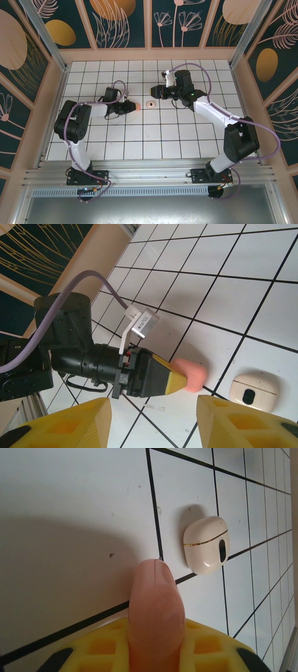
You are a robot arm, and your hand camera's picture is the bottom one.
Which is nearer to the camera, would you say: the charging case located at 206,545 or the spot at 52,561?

The spot at 52,561 is closer to the camera.

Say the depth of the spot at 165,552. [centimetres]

Close to 13.8 centimetres.

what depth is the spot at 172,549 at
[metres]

0.143 metres from the camera.

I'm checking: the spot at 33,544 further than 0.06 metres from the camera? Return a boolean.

true

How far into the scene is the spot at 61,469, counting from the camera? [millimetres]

It's about 85 millimetres away.

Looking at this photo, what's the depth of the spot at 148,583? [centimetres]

Depth: 7.3 centimetres.

